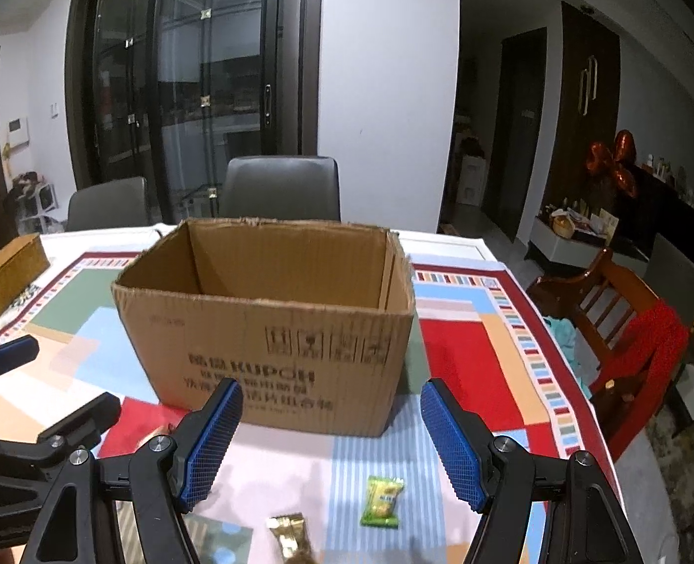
distance camera pixel <100, 303>
Answer in a sentence.
From the viewpoint of this photo, pixel <100, 303> is 40.2 centimetres away.
How far does pixel <452, 268> sit from pixel <133, 411>? Answer in a sentence.
Taking depth into account, pixel <133, 411> and pixel <452, 268> are 55.6 centimetres apart.
Out of pixel <538, 469> and pixel <417, 426>, which one is the farther away? Answer in a sentence.
Ranking pixel <538, 469> and pixel <417, 426> by depth, the farther comes out as pixel <417, 426>.
What's the distance to pixel <133, 411> from the camera position? Answer in a sentence.
In this image, the depth of pixel <133, 411> is roughly 25.1 centimetres.
Is pixel <452, 268> less than 40 centimetres out from the lens?
No.
